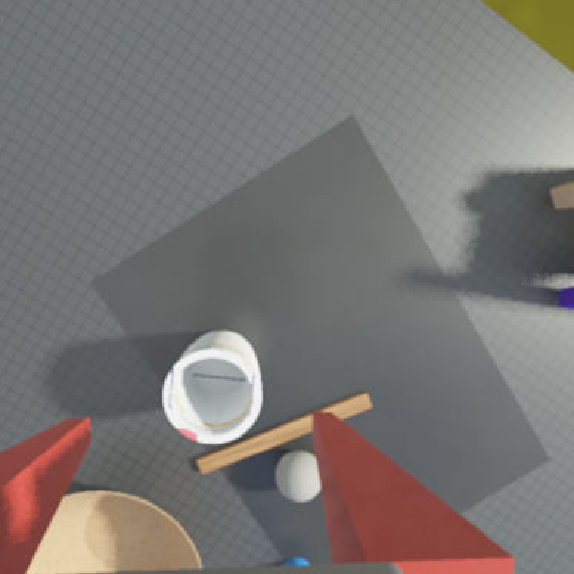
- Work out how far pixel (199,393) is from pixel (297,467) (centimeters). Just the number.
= 10.0
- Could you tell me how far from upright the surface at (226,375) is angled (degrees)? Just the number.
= 90
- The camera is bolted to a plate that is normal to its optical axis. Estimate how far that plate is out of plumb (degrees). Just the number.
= 82
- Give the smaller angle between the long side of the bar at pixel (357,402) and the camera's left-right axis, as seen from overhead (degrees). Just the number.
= 21
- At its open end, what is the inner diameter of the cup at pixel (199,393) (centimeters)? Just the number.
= 5.7
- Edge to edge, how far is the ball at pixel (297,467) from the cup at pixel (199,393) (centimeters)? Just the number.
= 6.2
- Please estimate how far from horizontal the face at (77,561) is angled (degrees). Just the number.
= 55
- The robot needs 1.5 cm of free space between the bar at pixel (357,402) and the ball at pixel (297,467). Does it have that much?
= nope
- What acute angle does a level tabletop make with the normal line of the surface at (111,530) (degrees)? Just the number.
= 90
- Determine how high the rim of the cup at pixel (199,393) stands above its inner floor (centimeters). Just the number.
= 7.2
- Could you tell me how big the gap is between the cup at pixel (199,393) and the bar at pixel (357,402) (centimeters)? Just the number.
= 4.0
